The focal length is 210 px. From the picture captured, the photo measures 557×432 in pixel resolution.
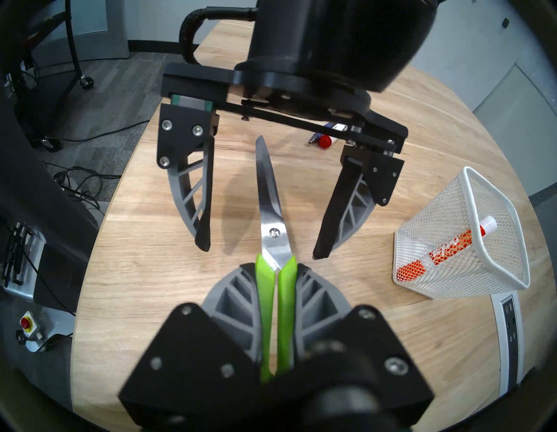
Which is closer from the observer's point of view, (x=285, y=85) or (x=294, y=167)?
(x=285, y=85)

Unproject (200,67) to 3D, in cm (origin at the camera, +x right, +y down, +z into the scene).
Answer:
(-3.5, -6.6, 9.0)

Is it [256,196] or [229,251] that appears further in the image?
[256,196]

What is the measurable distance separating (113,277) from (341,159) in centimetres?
20.1

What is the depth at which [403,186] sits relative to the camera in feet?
0.975

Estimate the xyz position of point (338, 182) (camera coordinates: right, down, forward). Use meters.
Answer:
(0.046, -0.021, 0.154)

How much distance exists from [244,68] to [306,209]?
0.163 meters

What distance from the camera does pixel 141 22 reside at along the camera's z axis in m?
1.313

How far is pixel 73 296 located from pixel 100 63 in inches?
74.76

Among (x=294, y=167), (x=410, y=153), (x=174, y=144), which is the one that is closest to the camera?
(x=174, y=144)

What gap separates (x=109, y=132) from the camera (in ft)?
3.510

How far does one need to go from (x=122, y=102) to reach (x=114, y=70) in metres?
0.461

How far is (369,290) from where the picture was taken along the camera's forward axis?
20.4 cm

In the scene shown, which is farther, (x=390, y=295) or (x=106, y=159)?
(x=106, y=159)

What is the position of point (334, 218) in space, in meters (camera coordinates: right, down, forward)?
(0.042, 0.006, 0.152)

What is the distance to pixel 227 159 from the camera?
237 mm

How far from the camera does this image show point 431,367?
0.178 meters

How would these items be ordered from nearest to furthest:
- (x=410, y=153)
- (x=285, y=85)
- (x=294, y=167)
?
(x=285, y=85), (x=294, y=167), (x=410, y=153)

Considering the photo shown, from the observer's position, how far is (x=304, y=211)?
23.0 cm

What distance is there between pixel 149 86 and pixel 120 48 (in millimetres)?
542

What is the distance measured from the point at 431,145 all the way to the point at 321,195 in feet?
1.043

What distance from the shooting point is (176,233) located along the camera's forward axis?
7.20 inches

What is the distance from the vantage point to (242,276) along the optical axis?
0.332 ft
